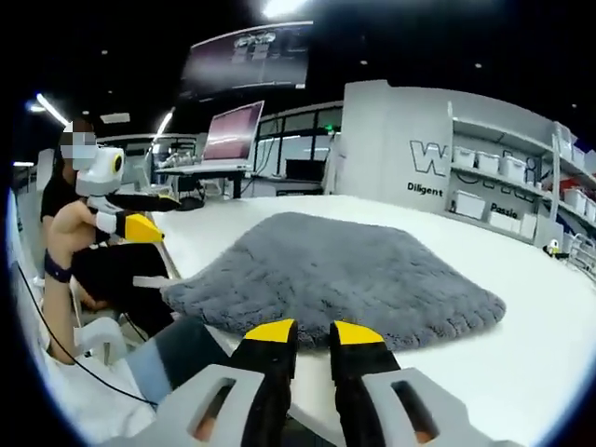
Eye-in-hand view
Guess how far pixel [293, 150] is from the lens.
a) 9.04 m
b) 4.31 m
c) 2.05 m
Answer: b
How far away does pixel [205, 211] sit from the point where this was shot?
a) 0.49 m
b) 1.04 m
Answer: a
Compute the depth of pixel [380, 97] in camera coordinates.
a) 3.42 m
b) 2.32 m
c) 5.05 m
Answer: b
Estimate the distance from the camera to pixel [396, 340].
a) 0.17 m
b) 0.08 m
c) 0.12 m
Answer: c
Distance from camera to pixel [339, 118]: does it exceed 2 m?
a) No
b) Yes
Answer: b
How far from the camera would you say pixel [438, 101] is?
a) 1.93 m
b) 0.93 m
c) 4.00 m
Answer: a
What's the distance to pixel [255, 362] from the camera position?
a) 0.04 m
b) 0.15 m
c) 0.10 m
d) 0.07 m
Answer: d
